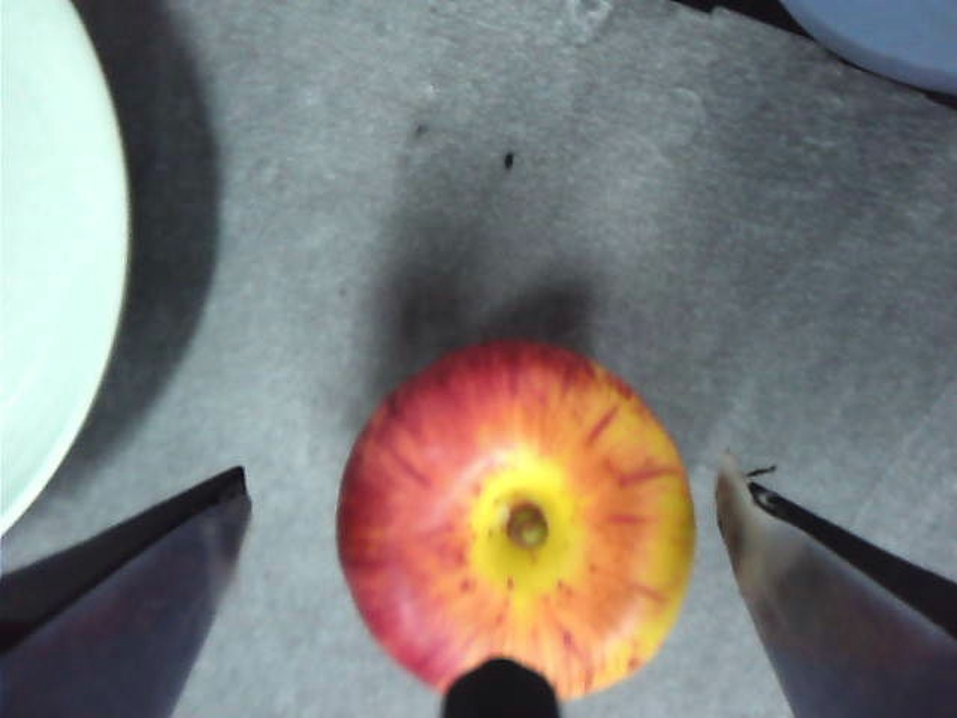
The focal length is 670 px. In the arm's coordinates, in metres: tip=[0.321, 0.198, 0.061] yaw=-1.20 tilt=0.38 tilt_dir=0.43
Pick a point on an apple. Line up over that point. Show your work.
Apple: pixel (516, 516)
Where the gripper would land: (489, 487)
Error right in the image ≈ 0.005 m
Error up in the image ≈ -0.003 m
Image right, in the arm's axes = (cos(yaw), sin(yaw)) = (cos(-1.20), sin(-1.20)) = (0.362, -0.932)
Image up, in the arm's axes = (-sin(yaw), cos(yaw)) = (0.932, 0.362)
Move = error right · image right + error up · image up = 0.005 · (0.362, -0.932) + (-0.003) · (0.932, 0.362) = (-0.001, -0.006) m
Target = tip + move = (0.321, 0.198) + (-0.001, -0.006) = (0.320, 0.192) m
Length of the move = √((-0.001)² + (-0.006)²) = 0.006 m
Lined up already (within 0.02 m)? 0.006 < 0.02, so yes
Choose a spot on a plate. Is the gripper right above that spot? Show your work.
Plate: pixel (65, 235)
Where the gripper would land: (489, 487)
Error right in the image ≈ -0.112 m
Error up in the image ≈ 0.055 m
Image right, in the arm's axes = (cos(yaw), sin(yaw)) = (cos(-1.20), sin(-1.20)) = (0.362, -0.932)
Image up, in the arm's axes = (-sin(yaw), cos(yaw)) = (0.932, 0.362)
Move = error right · image right + error up · image up = -0.112 · (0.362, -0.932) + 0.055 · (0.932, 0.362) = (0.011, 0.124) m
Target = tip + move = (0.321, 0.198) + (0.011, 0.124) = (0.332, 0.322) m
Length of the move = √(0.011² + 0.124²) = 0.124 m
Lined up (within 0.02 m)? 0.124 ≥ 0.02, so no
